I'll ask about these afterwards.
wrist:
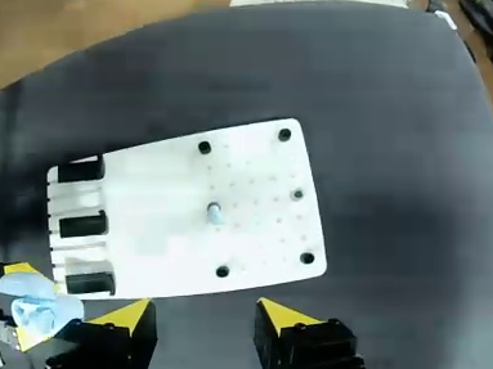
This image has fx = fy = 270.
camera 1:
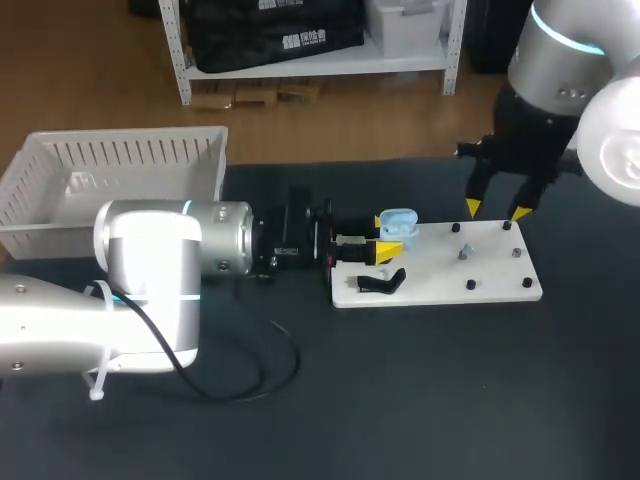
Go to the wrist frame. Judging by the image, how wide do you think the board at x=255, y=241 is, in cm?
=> 15.9 cm
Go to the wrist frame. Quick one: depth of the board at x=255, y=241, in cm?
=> 25.4 cm
